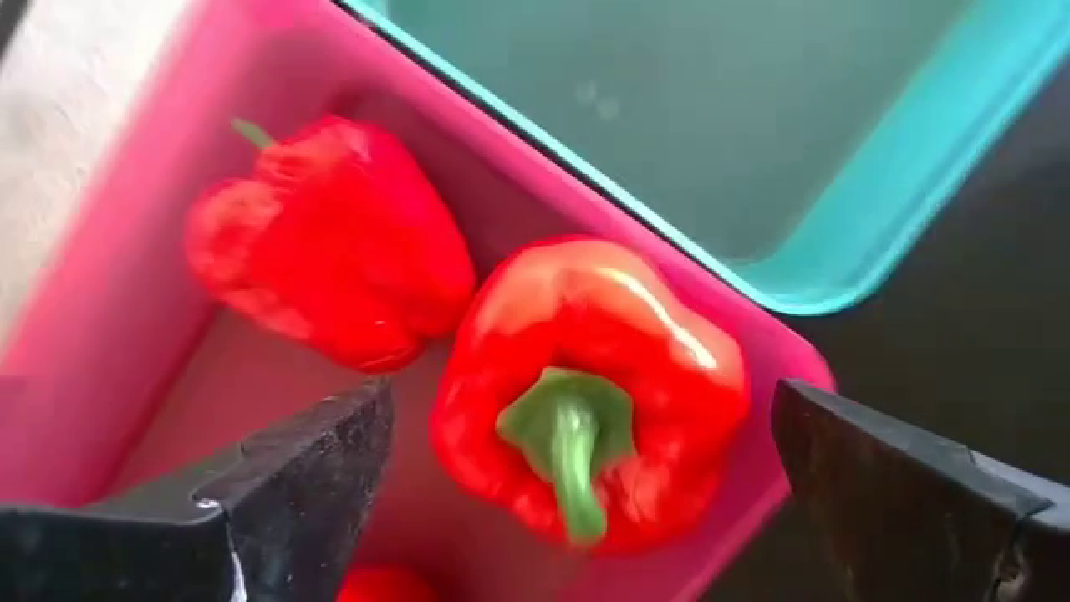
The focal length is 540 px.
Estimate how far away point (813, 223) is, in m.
0.169
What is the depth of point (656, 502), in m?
0.105
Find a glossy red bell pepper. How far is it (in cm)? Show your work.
Position in the image: (585, 393)
Opposite edges: (460, 330), (727, 463)
Size in the image = sqrt((727 - 460)**2 + (463 - 330)**2) = 298 px
Physical size ~ 6.0 cm
Depth = focal length * physical size / size in the image = 540 * 6.0 / 298 = 10.9 cm
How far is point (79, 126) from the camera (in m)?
0.211
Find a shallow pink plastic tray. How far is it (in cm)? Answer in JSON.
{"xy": [101, 251], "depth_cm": 16.3}
